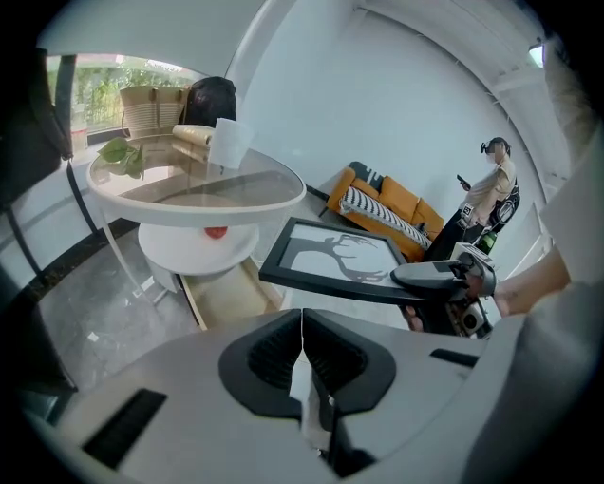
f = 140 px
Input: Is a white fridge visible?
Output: No
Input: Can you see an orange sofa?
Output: Yes
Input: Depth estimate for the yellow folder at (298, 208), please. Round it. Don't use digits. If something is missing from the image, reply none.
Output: none
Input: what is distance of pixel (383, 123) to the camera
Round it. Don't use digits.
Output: One hundred thirty-seven centimetres
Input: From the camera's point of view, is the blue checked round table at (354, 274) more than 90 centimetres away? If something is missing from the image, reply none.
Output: none
